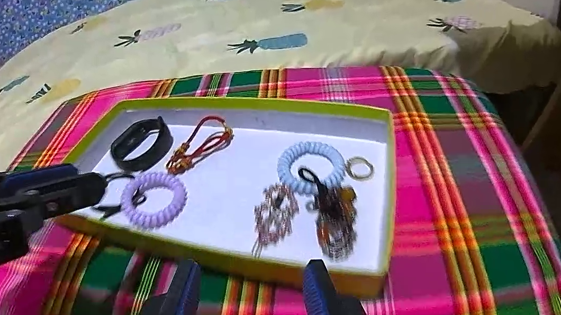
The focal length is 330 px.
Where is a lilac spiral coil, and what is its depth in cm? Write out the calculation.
Pixel: (155, 179)
Endpoints: (128, 218), (179, 179)
Size in pixels = sqrt((179 - 128)**2 + (218 - 179)**2) = 64 px
Actual size ~ 5.1 cm
Distance = focal length * actual size / size in pixels = 330 * 5.1 / 64 = 26.3 cm
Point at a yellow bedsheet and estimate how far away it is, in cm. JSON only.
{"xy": [311, 12], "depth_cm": 75.2}
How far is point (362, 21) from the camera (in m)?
0.668
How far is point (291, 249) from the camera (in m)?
0.208
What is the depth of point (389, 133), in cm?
24.1
